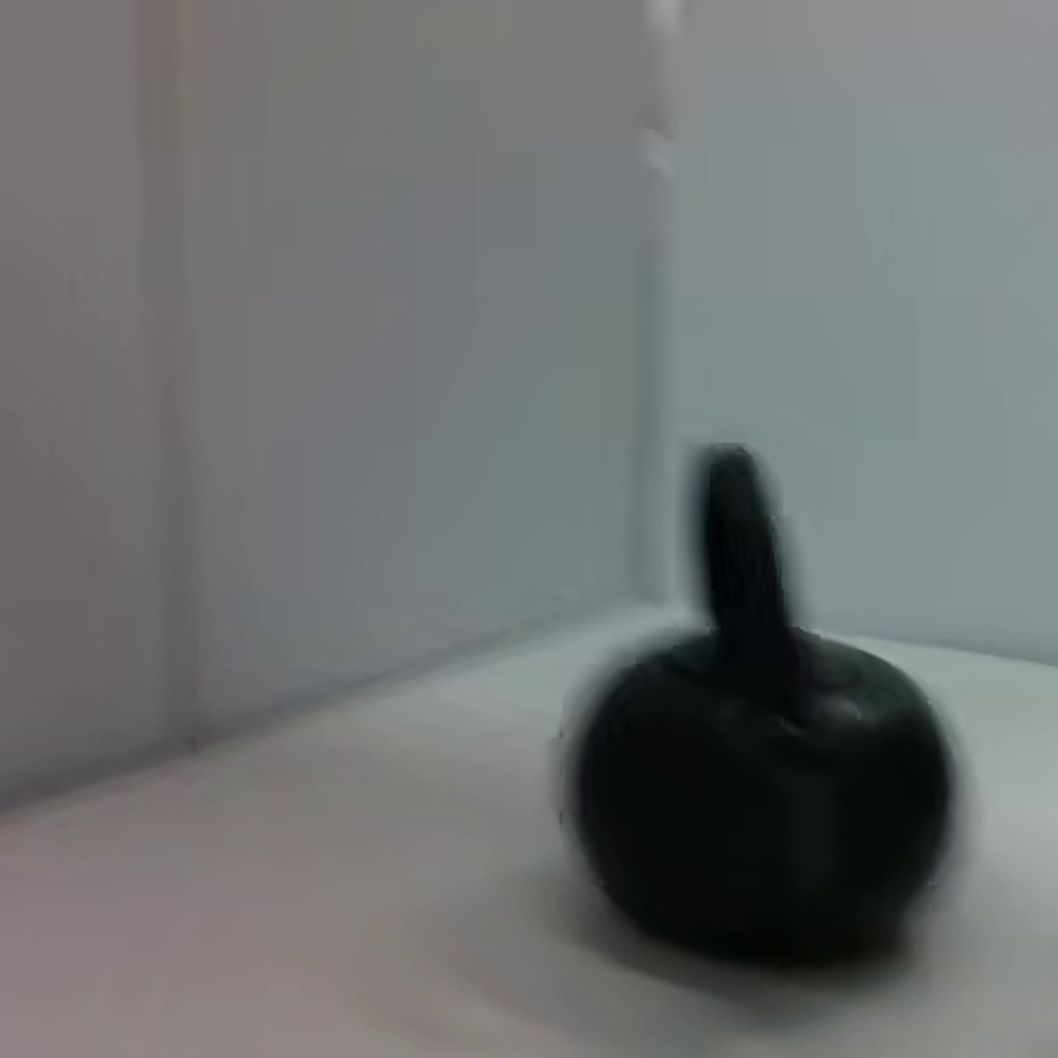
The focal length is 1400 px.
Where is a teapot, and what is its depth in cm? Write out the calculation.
Position in the image: (761, 796)
Edge pixels: (631, 661), (950, 814)
Apparent span = sqrt((950 - 631)^2 + (814 - 661)^2) = 354 px
Actual span ≈ 11.2 cm
Distance from the camera = focal length * actual span / apparent span = 1400 * 11.2 / 354 = 44.3 cm
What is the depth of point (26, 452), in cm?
52.7
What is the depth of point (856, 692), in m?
0.440
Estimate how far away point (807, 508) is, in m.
0.907
